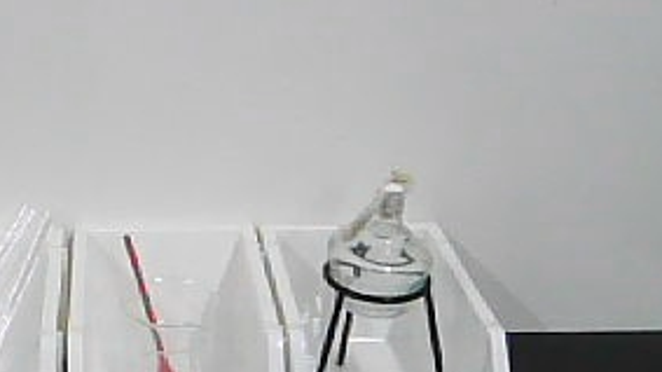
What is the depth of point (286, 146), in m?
0.954
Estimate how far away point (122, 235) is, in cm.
97.8
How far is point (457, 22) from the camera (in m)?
0.920
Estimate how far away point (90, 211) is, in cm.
97.6
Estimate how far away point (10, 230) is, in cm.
96.8
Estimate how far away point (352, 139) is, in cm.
95.6
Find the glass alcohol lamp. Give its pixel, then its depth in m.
(380, 239), 0.851 m
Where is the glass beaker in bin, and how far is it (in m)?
(164, 359), 0.927 m
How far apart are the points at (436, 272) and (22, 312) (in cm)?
34.6
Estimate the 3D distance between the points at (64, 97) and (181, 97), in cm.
9.5
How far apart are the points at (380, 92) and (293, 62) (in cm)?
7.7
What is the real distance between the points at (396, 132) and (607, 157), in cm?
19.0
